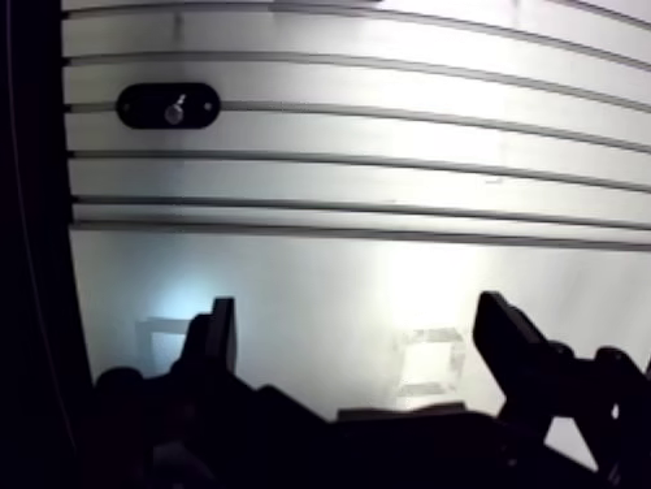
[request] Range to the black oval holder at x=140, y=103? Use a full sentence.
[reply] The photo places the black oval holder at x=140, y=103 at a depth of 44.7 cm.
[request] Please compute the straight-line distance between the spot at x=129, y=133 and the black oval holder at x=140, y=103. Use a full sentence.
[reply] Going straight from the spot at x=129, y=133 to the black oval holder at x=140, y=103 covers 3.9 cm.
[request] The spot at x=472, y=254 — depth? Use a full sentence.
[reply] Along the camera's viewing axis, the spot at x=472, y=254 is 54.4 cm out.
